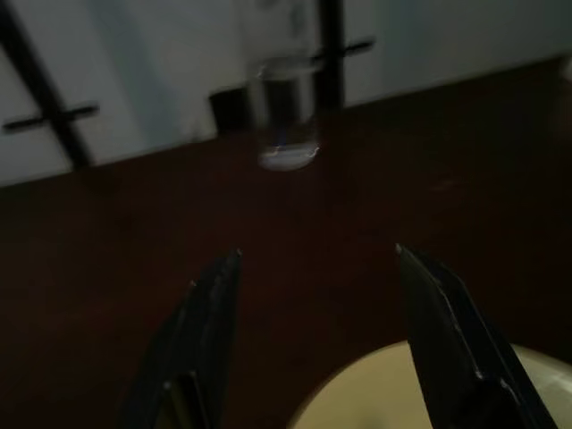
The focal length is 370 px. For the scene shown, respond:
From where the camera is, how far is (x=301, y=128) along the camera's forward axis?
427mm

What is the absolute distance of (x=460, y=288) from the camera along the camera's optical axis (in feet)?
0.273

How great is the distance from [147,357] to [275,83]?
1.172 ft

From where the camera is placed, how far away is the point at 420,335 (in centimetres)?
9.2

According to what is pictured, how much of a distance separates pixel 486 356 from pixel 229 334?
0.186ft

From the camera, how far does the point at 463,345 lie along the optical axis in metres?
0.071

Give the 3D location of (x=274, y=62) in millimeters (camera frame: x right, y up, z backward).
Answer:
(-16, 156, -372)

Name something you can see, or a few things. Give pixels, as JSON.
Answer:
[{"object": "dark desk", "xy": [108, 242]}, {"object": "yellow plate", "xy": [394, 393]}, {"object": "clear water bottle", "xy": [287, 116]}]

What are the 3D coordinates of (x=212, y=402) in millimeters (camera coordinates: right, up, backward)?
(-16, -38, -72)

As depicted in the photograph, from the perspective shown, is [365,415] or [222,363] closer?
[222,363]

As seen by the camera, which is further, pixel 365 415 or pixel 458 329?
pixel 365 415

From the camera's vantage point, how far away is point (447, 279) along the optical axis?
86 mm

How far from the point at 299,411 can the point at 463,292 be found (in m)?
0.165

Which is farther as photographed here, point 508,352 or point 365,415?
point 365,415

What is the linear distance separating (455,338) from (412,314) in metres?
0.025

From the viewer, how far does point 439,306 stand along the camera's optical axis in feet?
0.268

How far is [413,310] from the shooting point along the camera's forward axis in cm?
9.8

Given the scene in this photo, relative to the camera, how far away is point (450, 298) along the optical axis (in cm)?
8.0
